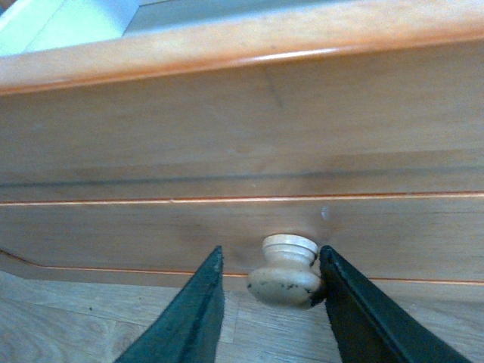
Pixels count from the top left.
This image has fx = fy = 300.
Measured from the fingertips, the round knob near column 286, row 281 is 16 millimeters away.
